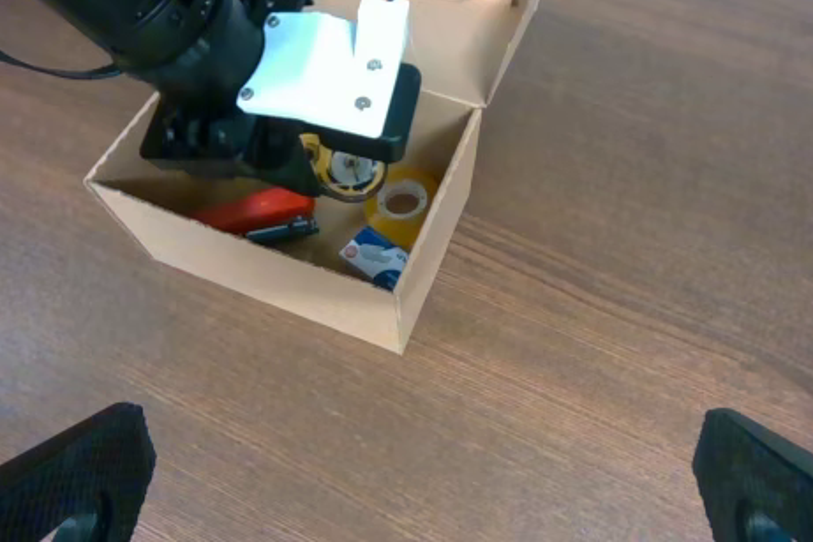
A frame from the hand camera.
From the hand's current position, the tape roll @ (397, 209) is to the left.
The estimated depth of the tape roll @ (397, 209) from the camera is 16.2 inches.
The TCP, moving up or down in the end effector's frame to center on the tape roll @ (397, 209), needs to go 3.6 inches down.
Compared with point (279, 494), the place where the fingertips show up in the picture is higher.
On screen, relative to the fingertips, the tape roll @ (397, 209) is higher.
